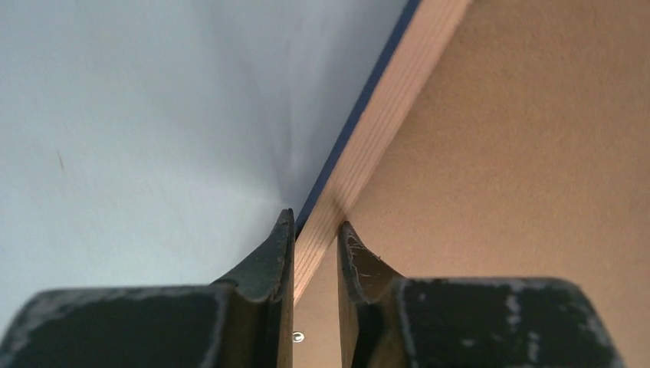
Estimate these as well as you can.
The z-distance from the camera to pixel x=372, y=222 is 15.9 centimetres.
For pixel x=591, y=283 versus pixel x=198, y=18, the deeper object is pixel x=591, y=283.
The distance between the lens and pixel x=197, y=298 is 3.3 centimetres.
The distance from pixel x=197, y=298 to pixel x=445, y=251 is 15.6 centimetres.
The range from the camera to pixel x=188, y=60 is 12.7 centimetres.
